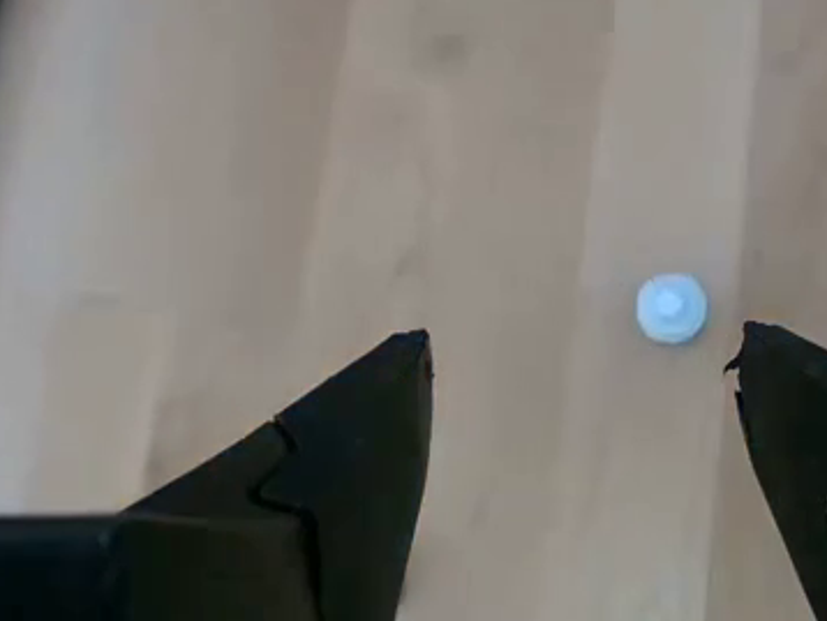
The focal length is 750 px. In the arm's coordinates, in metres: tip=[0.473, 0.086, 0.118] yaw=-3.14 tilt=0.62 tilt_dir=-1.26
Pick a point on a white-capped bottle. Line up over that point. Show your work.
White-capped bottle: at (671, 308)
Where the gripper would land: (634, 372)
Gap right in the image ≈ 0.012 m
Gap up in the image ≈ 0.015 m
Image right, in the arm's axes = (cos(yaw), sin(yaw)) = (cos(-3.14), sin(-3.14)) = (-1.000, -0.002)
Image up, in the arm's axes = (-sin(yaw), cos(yaw)) = (0.002, -1.000)
Move = gap right × image right + gap up × image up = 0.012 × (-1.000, -0.002) + 0.015 × (0.002, -1.000) = (-0.012, -0.015) m
New position = tip + move = (0.473, 0.086) + (-0.012, -0.015) = (0.461, 0.071) m
Length of the move = √((-0.012)² + (-0.015)²) = 0.019 m
Lined up to begin with (within 0.02 m)? 0.019 < 0.02, so yes
